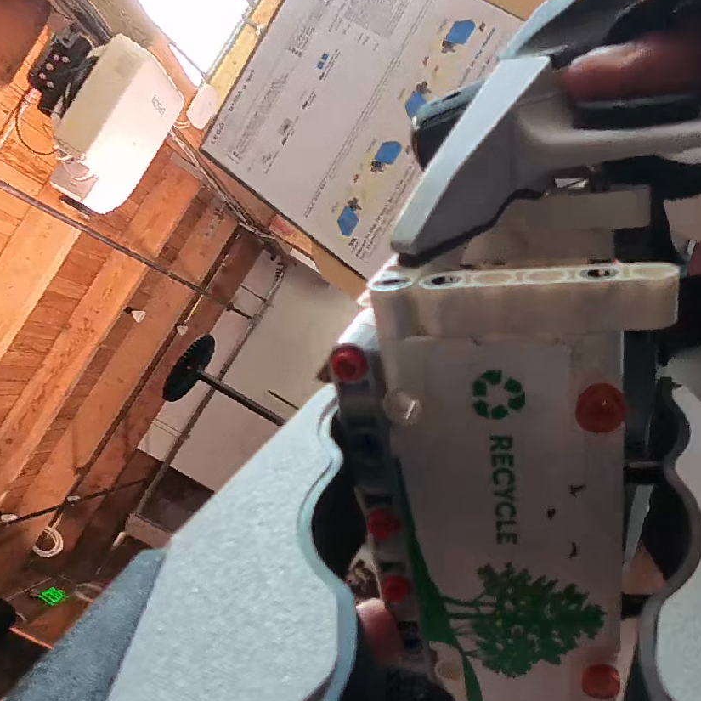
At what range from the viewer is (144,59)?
140.82 inches

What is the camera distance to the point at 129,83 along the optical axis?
11.667ft

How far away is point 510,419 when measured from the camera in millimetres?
112

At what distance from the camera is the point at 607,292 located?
0.324ft

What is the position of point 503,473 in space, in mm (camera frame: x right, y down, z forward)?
(28, 22, 117)

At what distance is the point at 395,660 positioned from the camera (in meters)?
0.139

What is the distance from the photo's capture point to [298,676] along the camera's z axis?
7.2 centimetres

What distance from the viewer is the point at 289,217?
0.809 metres

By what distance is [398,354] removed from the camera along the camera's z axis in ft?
0.377

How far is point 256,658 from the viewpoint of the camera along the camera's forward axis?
0.076 m
